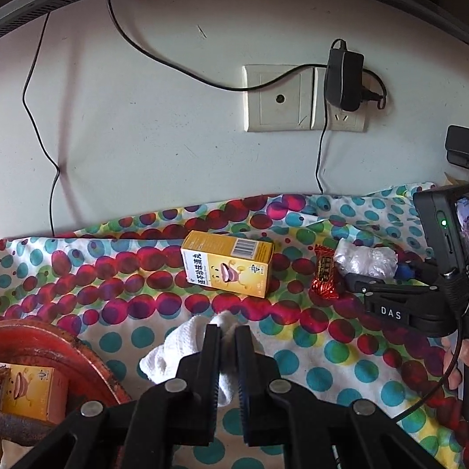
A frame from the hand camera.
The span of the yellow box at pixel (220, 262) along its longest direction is 8.6 cm.
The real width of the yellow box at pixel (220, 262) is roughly 5.8 cm.
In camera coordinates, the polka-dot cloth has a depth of 30.3 cm.
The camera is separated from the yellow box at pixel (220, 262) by 26.0 cm.
